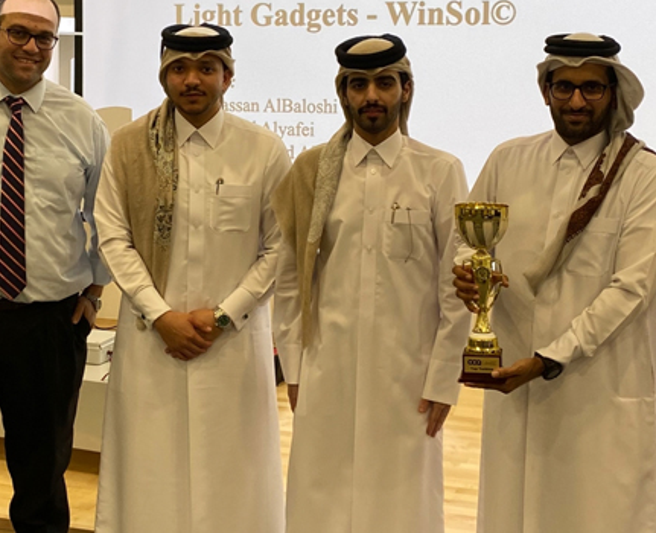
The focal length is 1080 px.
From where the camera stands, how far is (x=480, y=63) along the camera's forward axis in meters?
4.74

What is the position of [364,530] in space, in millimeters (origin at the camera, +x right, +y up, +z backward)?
(91, -650, -2713)

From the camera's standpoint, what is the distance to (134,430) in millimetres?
2909

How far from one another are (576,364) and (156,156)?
1.19 m

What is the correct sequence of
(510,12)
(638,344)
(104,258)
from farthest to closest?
(510,12)
(104,258)
(638,344)

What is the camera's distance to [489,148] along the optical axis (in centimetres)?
480

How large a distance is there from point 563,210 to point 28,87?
4.94 feet

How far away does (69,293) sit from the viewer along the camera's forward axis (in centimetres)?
300

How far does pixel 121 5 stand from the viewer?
545 cm

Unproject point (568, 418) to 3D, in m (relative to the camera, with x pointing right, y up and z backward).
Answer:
(0.53, -0.33, -2.41)

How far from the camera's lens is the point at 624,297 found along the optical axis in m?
2.28

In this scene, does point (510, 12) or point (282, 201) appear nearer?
point (282, 201)

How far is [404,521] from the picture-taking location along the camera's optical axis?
2691 millimetres

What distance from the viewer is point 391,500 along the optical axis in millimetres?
2692

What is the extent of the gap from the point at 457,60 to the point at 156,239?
2.36 m

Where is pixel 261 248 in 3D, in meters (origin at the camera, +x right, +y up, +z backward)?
(-0.18, 0.05, -2.89)

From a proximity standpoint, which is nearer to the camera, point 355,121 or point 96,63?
point 355,121

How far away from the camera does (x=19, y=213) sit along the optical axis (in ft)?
9.48

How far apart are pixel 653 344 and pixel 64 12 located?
4773 mm

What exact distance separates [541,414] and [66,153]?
1.47 metres

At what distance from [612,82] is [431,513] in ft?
3.74

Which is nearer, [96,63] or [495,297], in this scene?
[495,297]

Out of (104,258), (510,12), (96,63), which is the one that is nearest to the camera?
(104,258)
